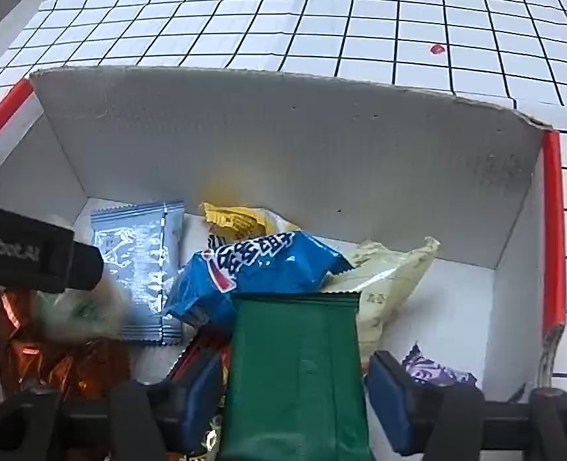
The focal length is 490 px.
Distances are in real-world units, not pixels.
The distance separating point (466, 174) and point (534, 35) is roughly 12.0 in.
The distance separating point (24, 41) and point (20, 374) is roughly 19.3 in.
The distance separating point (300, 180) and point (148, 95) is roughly 3.6 in.
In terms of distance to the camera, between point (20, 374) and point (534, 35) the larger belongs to point (534, 35).
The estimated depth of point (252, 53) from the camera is 16.8 in.
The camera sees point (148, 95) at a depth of 9.6 in.
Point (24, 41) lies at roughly 20.3 in from the camera.
